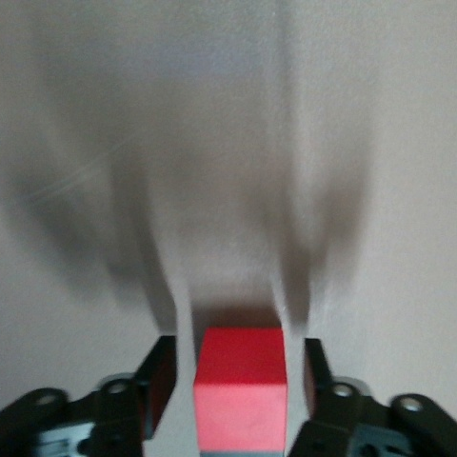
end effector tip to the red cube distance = 4 centimetres
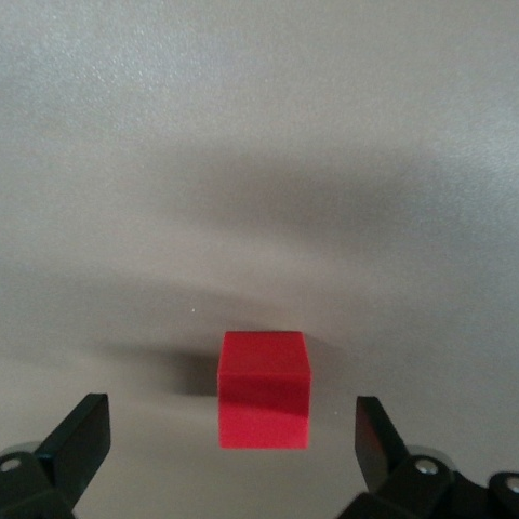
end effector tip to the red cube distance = 3 centimetres
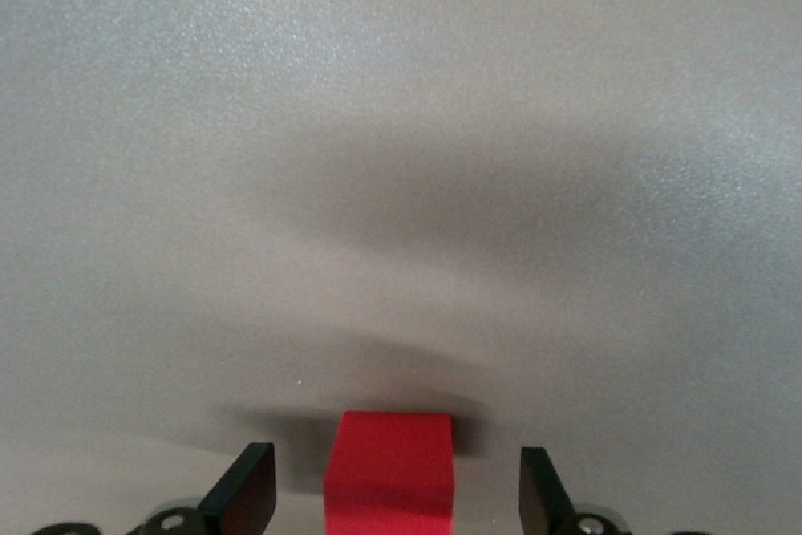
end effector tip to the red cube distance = 3 centimetres
